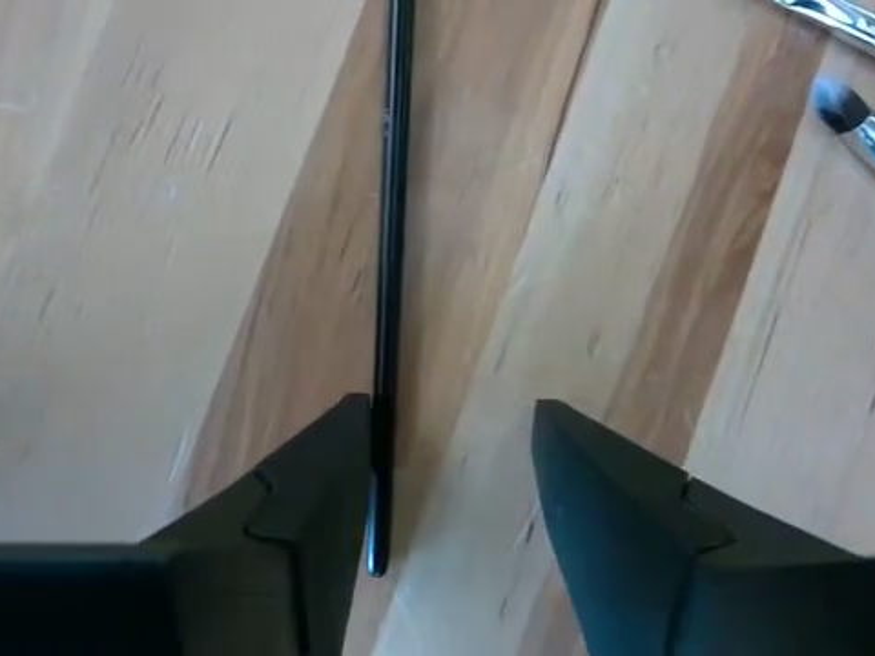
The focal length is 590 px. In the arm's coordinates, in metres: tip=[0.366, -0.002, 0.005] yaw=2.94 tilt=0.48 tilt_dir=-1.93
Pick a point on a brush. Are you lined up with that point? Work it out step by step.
Brush: at (868, 135)
Spot straight below the gripper: (455, 435)
Gap right in the picture ≈ 0.075 m
Gap up in the picture ≈ 0.055 m
Picture right, in the arm's axes = (cos(yaw), sin(yaw)) = (cos(2.94), sin(2.94)) = (-0.980, 0.200)
Picture up, in the arm's axes = (-sin(yaw), cos(yaw)) = (-0.200, -0.980)
Move = gap right * picture right + gap up * picture up = 0.075 * (-0.980, 0.200) + 0.055 * (-0.200, -0.980) = (-0.084, -0.039) m
Target = tip + move = (0.366, -0.002) + (-0.084, -0.039) = (0.282, -0.041) m
Length of the move = sqrt((-0.084)^2 + (-0.039)^2) = 0.093 m
Lined up (within 0.02 m)? 0.093 >= 0.02, so no
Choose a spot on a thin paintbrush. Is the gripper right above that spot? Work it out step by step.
Thin paintbrush: at (400, 62)
Spot straight below the gripper: (455, 435)
Gap right in the picture ≈ -0.011 m
Gap up in the picture ≈ 0.066 m
Picture right, in the arm's axes = (cos(yaw), sin(yaw)) = (cos(2.94), sin(2.94)) = (-0.980, 0.200)
Picture up, in the arm's axes = (-sin(yaw), cos(yaw)) = (-0.200, -0.980)
Move = gap right * picture right + gap up * picture up = -0.011 * (-0.980, 0.200) + 0.066 * (-0.200, -0.980) = (-0.002, -0.067) m
Target = tip + move = (0.366, -0.002) + (-0.002, -0.067) = (0.364, -0.069) m
Length of the move = sqrt((-0.002)^2 + (-0.067)^2) = 0.067 m
Lined up (within 0.02 m)? 0.067 >= 0.02, so no
